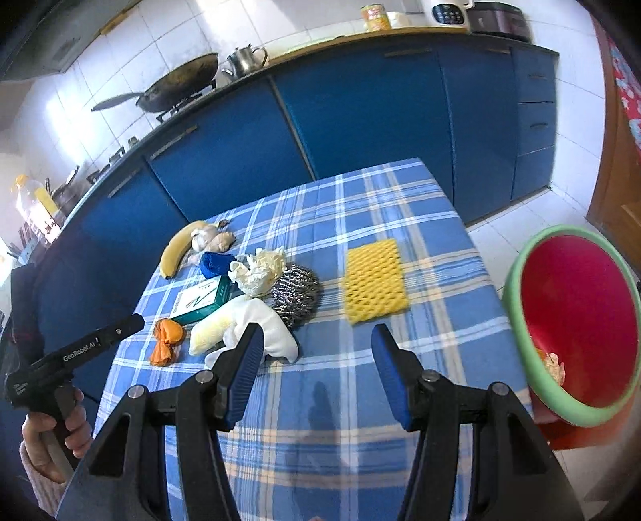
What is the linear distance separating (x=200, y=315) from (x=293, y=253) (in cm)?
14.5

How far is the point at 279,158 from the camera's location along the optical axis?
587 millimetres

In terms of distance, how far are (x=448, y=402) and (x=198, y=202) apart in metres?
0.702

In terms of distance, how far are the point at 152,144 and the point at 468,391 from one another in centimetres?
72.0

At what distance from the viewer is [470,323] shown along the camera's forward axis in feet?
0.576

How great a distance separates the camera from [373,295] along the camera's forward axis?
0.213 metres

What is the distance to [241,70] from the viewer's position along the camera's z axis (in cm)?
68.0

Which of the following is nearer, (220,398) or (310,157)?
(220,398)

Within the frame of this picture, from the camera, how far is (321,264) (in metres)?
0.284

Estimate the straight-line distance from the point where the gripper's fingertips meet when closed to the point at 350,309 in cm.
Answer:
8.7

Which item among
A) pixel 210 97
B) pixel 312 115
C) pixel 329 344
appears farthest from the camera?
pixel 312 115

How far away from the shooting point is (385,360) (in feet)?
0.306

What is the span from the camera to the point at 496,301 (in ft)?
0.576

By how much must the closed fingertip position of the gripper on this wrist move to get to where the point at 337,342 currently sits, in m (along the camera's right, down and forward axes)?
(0.016, 0.032, 0.083)

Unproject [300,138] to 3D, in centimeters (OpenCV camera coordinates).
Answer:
(-4.7, -32.1, 56.4)

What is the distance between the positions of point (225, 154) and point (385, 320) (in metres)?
0.556

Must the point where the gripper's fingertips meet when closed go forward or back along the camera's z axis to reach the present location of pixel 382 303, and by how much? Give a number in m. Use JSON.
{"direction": "forward", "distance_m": 0.075}

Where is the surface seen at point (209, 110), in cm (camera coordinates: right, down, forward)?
(-26.1, -37.0, 46.1)

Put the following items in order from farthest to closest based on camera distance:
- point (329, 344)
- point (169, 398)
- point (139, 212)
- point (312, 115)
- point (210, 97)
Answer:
point (139, 212)
point (312, 115)
point (210, 97)
point (329, 344)
point (169, 398)

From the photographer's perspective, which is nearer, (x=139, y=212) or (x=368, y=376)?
(x=368, y=376)

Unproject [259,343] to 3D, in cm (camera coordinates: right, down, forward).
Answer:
(-2.9, 3.8, 11.4)

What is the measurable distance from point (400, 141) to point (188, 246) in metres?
0.611

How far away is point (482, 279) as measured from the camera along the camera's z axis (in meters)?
0.196

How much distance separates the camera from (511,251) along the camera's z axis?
76.8cm

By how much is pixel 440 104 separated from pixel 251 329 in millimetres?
770

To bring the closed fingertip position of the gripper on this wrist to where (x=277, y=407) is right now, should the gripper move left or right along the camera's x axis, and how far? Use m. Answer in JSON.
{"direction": "left", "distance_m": 0.037}

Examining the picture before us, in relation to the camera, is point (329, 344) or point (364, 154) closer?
point (329, 344)
